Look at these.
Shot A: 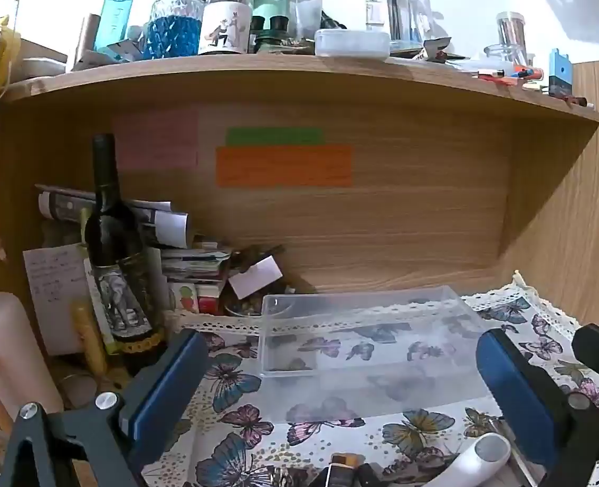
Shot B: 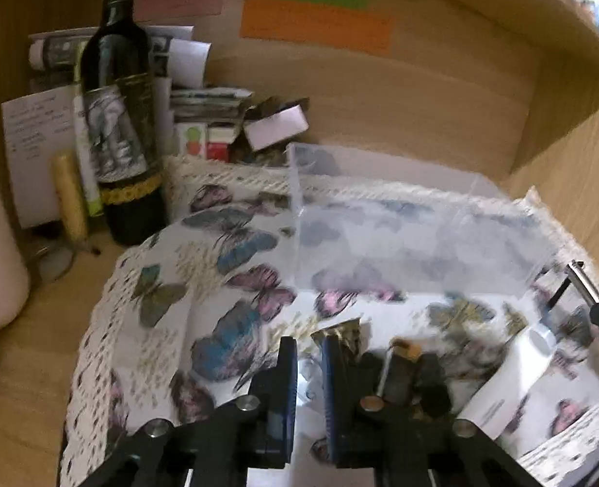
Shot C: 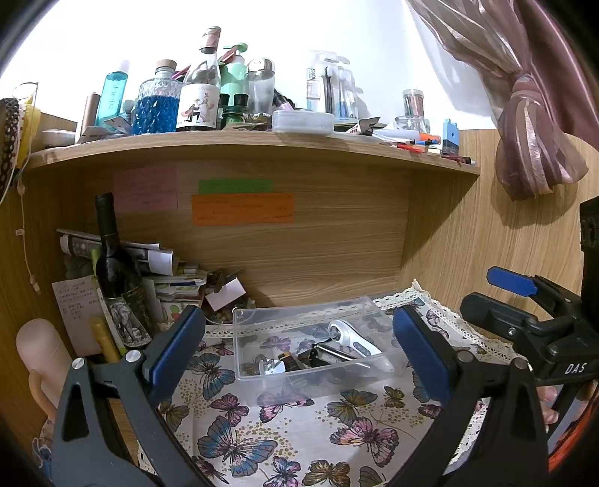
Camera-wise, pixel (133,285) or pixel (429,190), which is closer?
Pixel (133,285)

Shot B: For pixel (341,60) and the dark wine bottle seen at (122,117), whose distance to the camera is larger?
Pixel (341,60)

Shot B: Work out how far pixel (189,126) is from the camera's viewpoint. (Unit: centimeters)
28.6 cm

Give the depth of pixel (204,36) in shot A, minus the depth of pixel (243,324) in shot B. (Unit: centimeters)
6.2 cm

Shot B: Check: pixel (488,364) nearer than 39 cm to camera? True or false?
True

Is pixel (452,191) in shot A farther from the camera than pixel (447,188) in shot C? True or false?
True

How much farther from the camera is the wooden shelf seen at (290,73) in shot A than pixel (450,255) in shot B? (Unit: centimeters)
4.0 cm

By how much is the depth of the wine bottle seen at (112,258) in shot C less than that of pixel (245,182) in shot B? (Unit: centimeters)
10.3 cm

